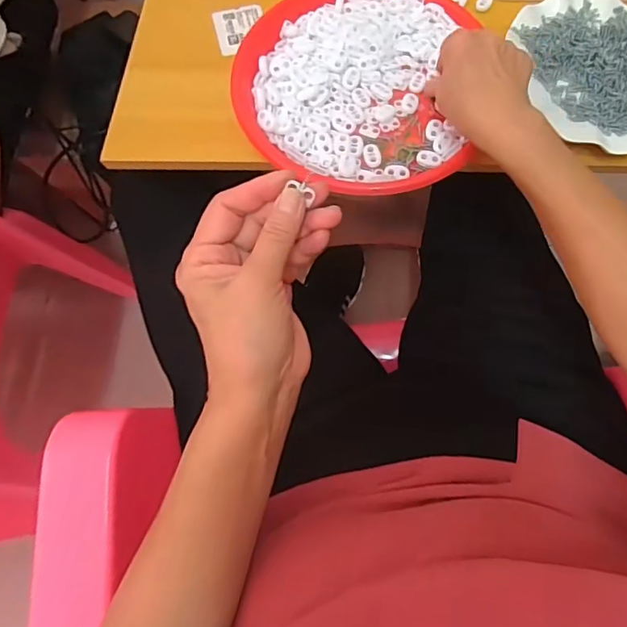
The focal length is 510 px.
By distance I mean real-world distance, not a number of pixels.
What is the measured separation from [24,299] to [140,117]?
0.61m

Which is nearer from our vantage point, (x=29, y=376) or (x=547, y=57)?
(x=547, y=57)

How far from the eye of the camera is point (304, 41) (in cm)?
44.4

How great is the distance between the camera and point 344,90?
43.8 centimetres

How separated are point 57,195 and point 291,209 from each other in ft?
1.98

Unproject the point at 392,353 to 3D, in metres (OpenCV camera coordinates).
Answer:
(0.090, 0.037, 0.545)

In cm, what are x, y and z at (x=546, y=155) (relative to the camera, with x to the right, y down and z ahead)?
(16.3, -11.0, 31.4)

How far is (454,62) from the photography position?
346mm

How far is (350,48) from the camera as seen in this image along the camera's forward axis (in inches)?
17.10

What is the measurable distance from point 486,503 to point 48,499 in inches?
11.27

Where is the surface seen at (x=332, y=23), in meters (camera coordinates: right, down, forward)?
(0.018, -0.274, 0.438)

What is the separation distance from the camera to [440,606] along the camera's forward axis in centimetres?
27.4

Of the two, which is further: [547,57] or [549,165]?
[547,57]

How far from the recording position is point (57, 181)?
77.7cm

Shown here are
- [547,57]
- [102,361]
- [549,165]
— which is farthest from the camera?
[102,361]

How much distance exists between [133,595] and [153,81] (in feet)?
1.35

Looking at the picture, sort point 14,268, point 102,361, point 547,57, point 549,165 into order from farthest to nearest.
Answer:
1. point 102,361
2. point 14,268
3. point 547,57
4. point 549,165

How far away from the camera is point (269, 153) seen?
0.43 metres

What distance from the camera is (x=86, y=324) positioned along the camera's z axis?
97.6cm

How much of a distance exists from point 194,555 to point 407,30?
436 mm

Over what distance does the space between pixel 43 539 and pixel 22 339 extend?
65.7 cm

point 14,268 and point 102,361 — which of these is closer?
point 14,268

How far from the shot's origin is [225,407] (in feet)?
0.96
